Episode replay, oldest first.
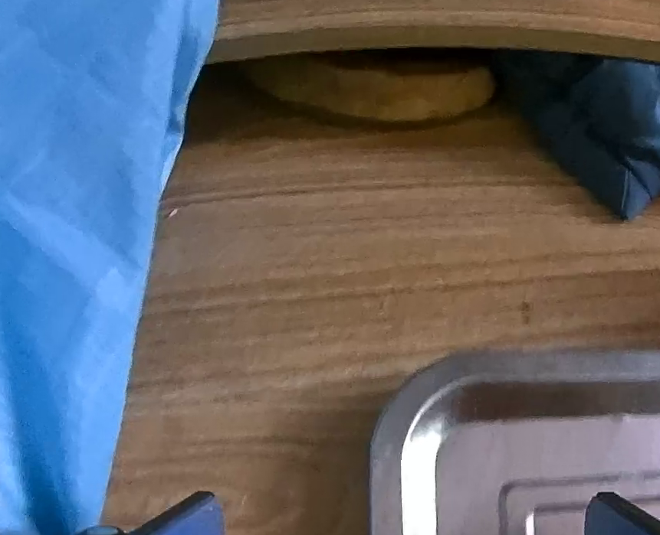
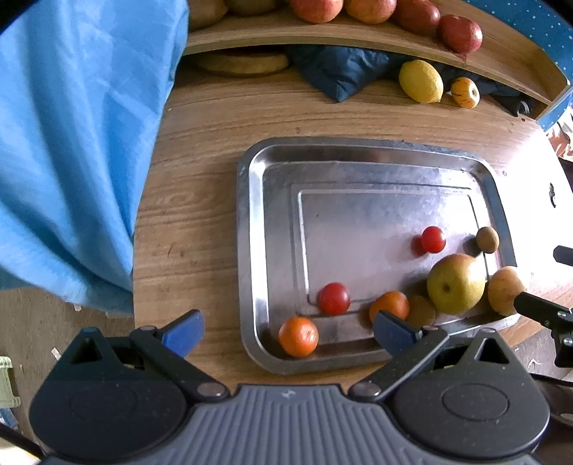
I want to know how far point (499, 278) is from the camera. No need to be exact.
approximately 20 centimeters
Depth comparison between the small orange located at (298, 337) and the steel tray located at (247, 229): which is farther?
the steel tray
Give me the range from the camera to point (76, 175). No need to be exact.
approximately 14 centimeters
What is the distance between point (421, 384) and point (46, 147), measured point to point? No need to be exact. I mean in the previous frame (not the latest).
approximately 14 centimeters
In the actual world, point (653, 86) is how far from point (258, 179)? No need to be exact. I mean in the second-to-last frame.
approximately 18 centimeters
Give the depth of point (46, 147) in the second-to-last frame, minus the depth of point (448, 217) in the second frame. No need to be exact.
-8 centimeters
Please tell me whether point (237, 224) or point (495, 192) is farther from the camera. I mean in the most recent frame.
point (495, 192)
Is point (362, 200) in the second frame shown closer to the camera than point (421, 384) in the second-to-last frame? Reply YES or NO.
NO
